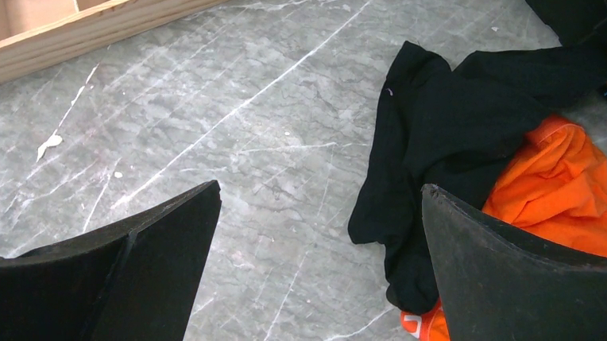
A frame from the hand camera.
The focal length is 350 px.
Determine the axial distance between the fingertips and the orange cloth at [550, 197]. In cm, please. 5.6cm
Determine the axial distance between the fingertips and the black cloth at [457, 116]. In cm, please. 9.3cm
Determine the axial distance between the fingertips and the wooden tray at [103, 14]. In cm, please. 20.9cm
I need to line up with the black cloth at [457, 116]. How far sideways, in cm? right by 9.5cm
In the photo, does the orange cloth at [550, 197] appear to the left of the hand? no
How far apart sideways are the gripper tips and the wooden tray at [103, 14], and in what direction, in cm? left by 20.1cm
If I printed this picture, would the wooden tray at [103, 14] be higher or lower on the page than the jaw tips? higher
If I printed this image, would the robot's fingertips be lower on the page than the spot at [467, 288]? no
